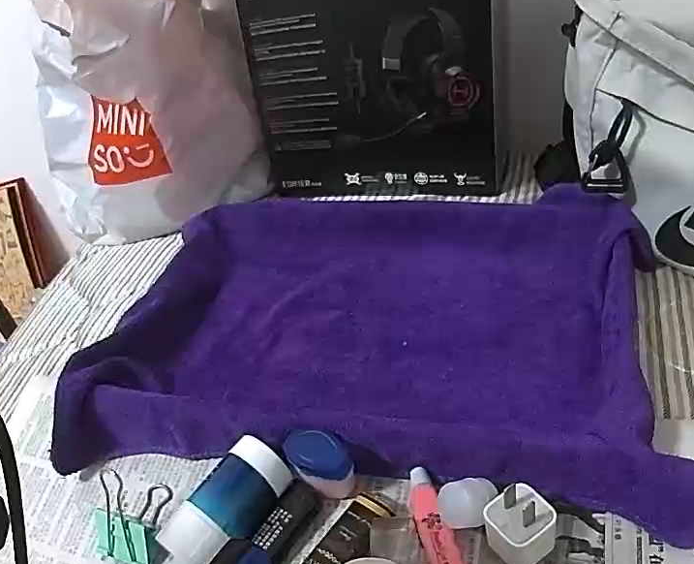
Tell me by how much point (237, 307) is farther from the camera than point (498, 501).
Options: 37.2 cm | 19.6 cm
19.6 cm

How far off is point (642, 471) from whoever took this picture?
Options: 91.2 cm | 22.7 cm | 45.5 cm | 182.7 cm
22.7 cm

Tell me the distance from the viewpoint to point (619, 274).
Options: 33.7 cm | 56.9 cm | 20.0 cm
33.7 cm

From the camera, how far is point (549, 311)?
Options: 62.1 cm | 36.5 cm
36.5 cm

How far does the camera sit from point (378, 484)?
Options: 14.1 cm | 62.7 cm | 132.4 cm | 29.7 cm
29.7 cm

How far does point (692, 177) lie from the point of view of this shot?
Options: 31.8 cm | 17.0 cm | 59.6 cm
31.8 cm

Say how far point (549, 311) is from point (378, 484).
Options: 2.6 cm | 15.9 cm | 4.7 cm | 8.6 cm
15.9 cm

